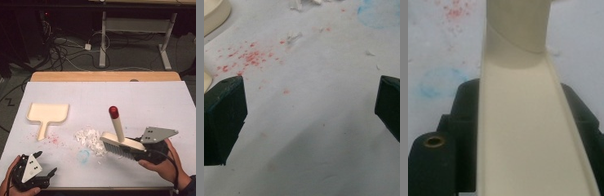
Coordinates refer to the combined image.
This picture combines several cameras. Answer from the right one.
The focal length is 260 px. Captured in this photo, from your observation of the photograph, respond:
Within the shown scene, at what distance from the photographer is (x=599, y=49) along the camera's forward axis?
0.314m

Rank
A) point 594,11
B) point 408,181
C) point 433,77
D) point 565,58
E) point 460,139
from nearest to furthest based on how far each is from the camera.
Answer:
point 408,181 → point 460,139 → point 433,77 → point 565,58 → point 594,11

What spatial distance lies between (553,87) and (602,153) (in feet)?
0.098

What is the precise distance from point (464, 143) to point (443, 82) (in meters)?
0.199

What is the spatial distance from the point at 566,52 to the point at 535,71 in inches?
8.77

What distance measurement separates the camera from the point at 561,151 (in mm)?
74

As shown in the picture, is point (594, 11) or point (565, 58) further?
point (594, 11)

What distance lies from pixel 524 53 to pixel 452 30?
0.252 m

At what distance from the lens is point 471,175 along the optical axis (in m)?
0.077

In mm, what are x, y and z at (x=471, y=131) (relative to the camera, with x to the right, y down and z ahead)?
(-11, 10, 81)

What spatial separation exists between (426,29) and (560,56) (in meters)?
0.172

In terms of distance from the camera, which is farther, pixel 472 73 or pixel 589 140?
pixel 472 73

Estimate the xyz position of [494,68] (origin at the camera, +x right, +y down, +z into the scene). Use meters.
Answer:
(-0.005, -0.011, 0.097)

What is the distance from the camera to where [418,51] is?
298 millimetres

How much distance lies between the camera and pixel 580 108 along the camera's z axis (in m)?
0.090

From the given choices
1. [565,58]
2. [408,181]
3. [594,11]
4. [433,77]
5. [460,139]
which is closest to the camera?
[408,181]

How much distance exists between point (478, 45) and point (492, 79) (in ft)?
0.733

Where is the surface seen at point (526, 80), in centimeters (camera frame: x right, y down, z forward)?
(0.7, -0.6, 9.4)

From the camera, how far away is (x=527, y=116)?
83 mm

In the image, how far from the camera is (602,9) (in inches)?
14.64

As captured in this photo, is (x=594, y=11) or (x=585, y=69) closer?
(x=585, y=69)

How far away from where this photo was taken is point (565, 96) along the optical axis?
9.4 cm

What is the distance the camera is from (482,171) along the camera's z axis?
0.228 feet
